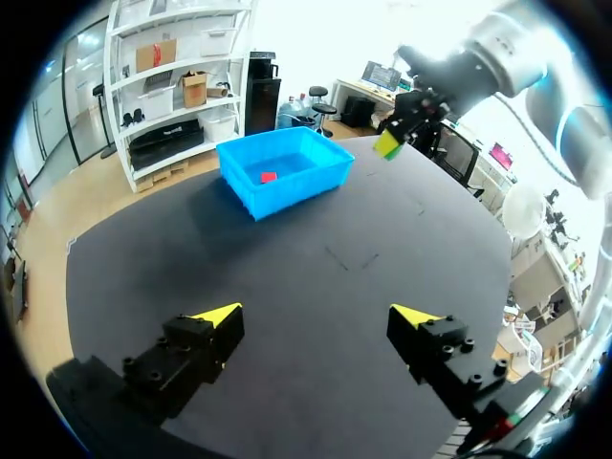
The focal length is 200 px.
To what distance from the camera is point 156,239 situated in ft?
0.846

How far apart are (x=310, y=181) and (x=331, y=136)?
7.405 ft

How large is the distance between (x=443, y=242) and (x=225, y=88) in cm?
182.2

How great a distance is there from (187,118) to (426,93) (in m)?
2.071

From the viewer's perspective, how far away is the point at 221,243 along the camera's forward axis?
0.929 ft

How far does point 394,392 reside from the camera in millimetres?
185

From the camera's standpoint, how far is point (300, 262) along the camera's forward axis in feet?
0.950

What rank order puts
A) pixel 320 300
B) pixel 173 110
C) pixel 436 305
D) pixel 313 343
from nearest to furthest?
pixel 313 343 < pixel 320 300 < pixel 436 305 < pixel 173 110

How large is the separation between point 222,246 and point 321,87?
250.1cm

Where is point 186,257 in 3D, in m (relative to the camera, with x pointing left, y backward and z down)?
(0.191, -0.255, 0.035)

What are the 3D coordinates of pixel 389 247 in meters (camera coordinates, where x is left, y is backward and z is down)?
(-0.132, -0.341, 0.023)

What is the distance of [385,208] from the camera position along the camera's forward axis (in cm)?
40.9

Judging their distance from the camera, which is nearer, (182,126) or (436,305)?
(436,305)

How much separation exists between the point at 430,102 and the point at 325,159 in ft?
0.988

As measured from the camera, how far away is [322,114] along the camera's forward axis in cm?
217.5

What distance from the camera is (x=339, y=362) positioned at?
0.682 ft

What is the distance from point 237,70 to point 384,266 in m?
2.012

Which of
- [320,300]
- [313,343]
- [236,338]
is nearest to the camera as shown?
[236,338]

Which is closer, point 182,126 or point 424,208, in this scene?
point 424,208

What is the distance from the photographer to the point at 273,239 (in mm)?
306

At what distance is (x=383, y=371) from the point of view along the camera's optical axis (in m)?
0.205

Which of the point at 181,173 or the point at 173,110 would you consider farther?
the point at 181,173

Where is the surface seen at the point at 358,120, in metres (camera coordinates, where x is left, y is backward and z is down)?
(-0.637, -2.600, -1.692)
